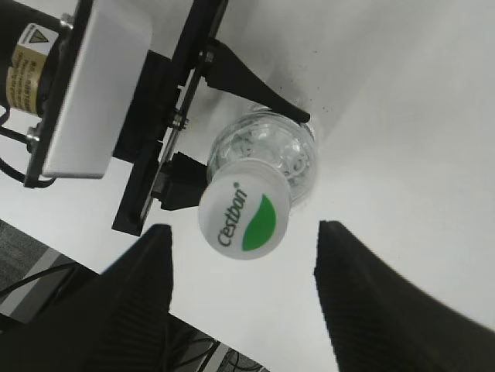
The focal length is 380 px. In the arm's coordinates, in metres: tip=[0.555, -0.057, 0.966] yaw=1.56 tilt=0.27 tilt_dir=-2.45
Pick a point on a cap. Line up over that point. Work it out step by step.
Cap: at (245, 219)
Where the gripper would land: (249, 240)
Gap right in the picture ~ -0.001 m
Gap up in the picture ~ 0.007 m
Picture right, in the arm's axes = (cos(yaw), sin(yaw)) = (cos(1.56), sin(1.56)) = (0.011, 1.000)
Picture up, in the arm's axes = (-sin(yaw), cos(yaw)) = (-1.000, 0.011)
Move = gap right * picture right + gap up * picture up = -0.001 * (0.011, 1.000) + 0.007 * (-1.000, 0.011) = (-0.007, -0.001) m
Target = tip + move = (0.555, -0.057) + (-0.007, -0.001) = (0.548, -0.058) m
Length of the move = sqrt((-0.007)**2 + (-0.001)**2) = 0.007 m
Lined up before moving (within 0.02 m)? 0.007 < 0.02, so yes
